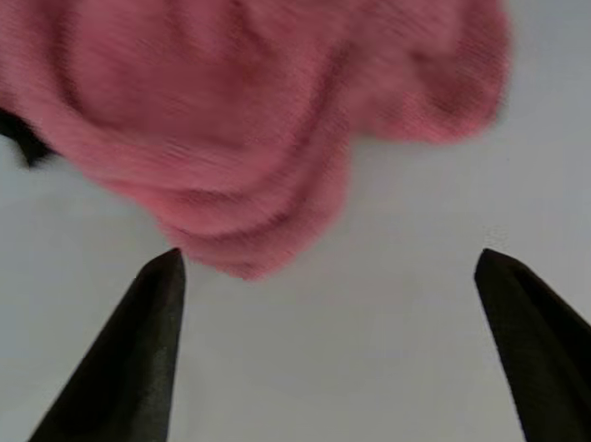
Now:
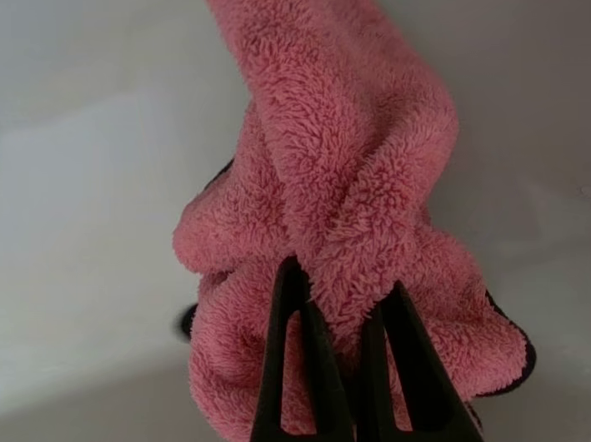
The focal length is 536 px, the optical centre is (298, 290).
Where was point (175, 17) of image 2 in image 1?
out of view
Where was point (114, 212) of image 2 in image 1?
out of view
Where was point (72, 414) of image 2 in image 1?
out of view
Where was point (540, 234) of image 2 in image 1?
out of view
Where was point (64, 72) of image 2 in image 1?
out of view
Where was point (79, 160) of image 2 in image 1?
out of view
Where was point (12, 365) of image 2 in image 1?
out of view
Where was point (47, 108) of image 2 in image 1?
out of view
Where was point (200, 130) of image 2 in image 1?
out of view
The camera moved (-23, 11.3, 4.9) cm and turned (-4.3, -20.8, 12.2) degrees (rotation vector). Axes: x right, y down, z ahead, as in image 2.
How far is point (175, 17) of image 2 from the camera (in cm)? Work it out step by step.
Same point in image 1: out of view, so can't triangulate
Estimated depth ≈ 23.5 cm
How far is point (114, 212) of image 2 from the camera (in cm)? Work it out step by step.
Same point in image 1: out of view, so can't triangulate
Estimated depth ≈ 28.1 cm
